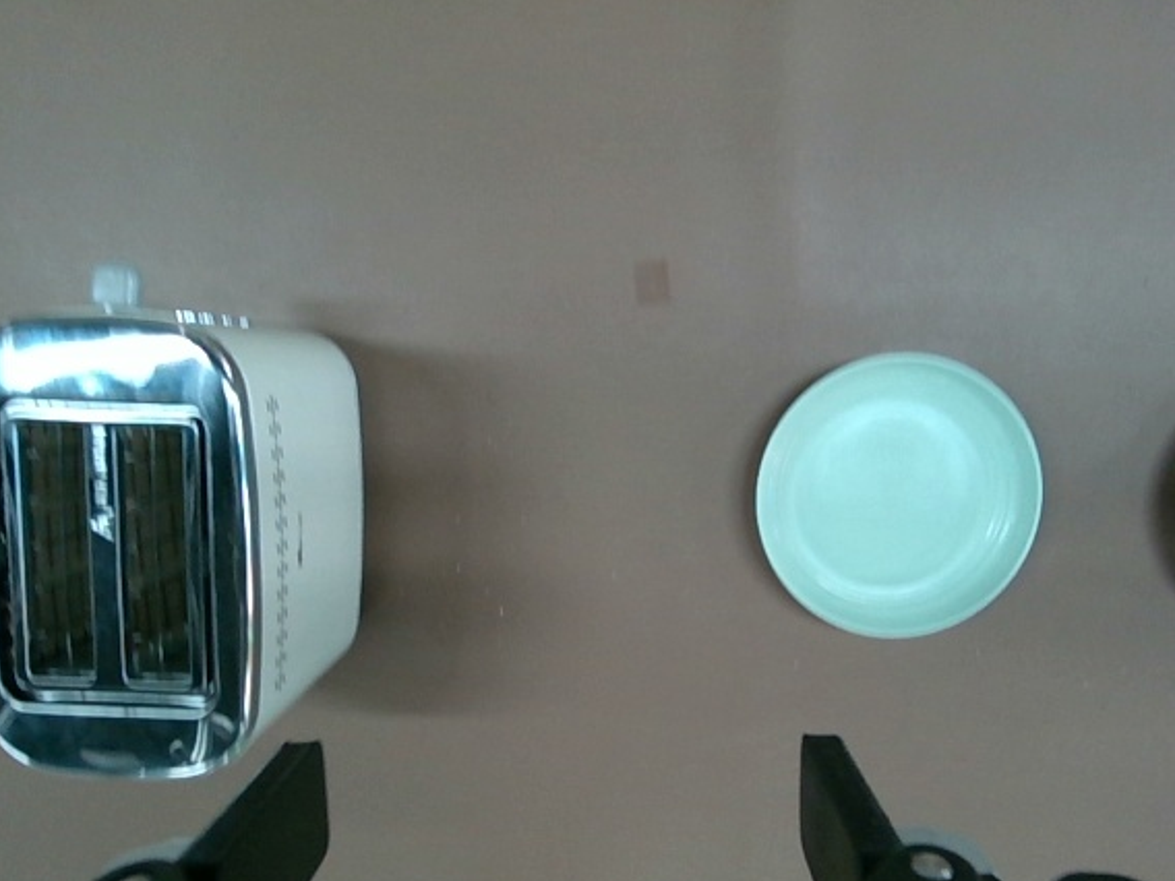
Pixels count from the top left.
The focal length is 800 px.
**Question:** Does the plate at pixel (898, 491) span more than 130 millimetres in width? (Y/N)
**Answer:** Y

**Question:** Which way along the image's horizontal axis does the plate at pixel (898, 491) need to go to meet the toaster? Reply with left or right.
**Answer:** left

